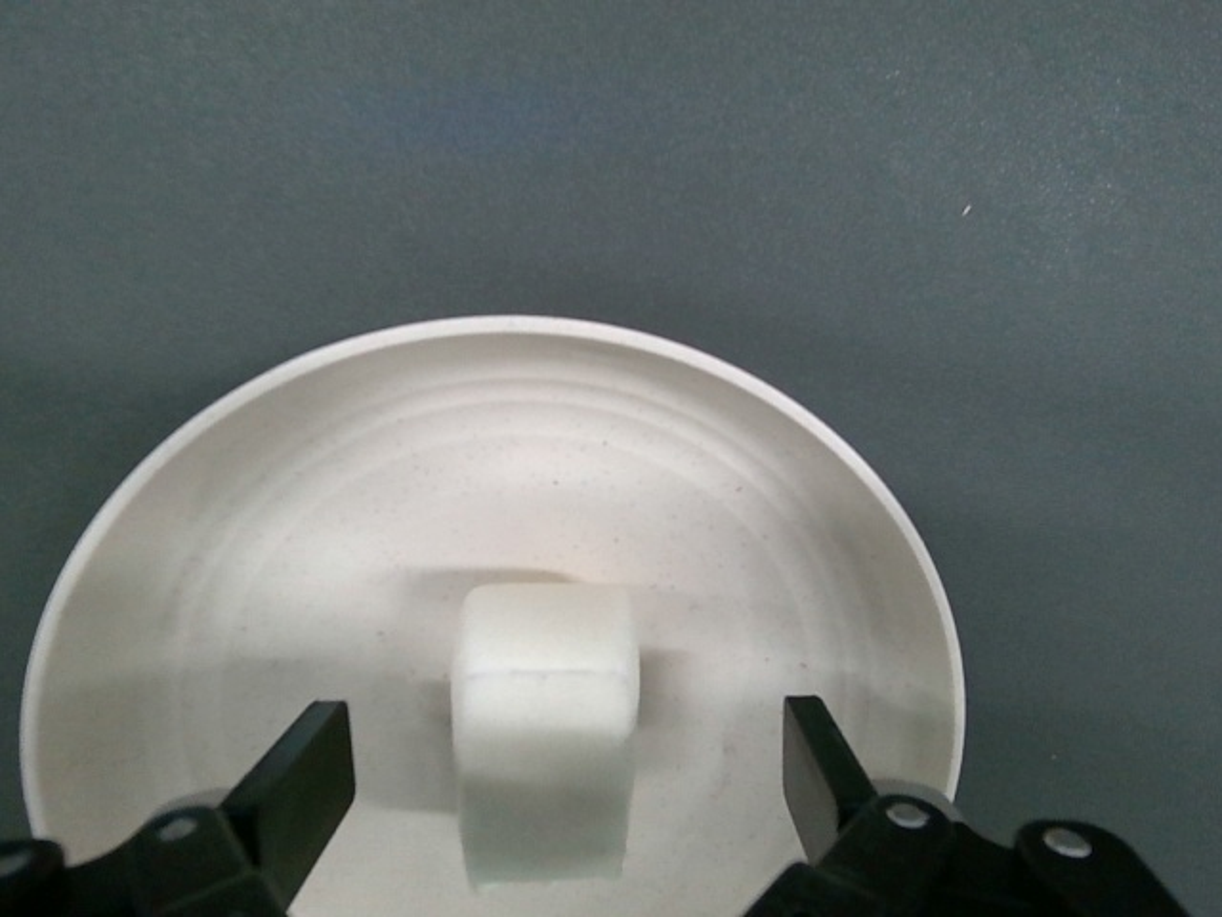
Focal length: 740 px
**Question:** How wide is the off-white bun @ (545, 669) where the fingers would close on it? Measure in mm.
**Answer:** 35

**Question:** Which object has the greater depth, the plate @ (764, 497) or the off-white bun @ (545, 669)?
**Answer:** plate

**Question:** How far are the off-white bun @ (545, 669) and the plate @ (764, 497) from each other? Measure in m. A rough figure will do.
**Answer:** 0.06

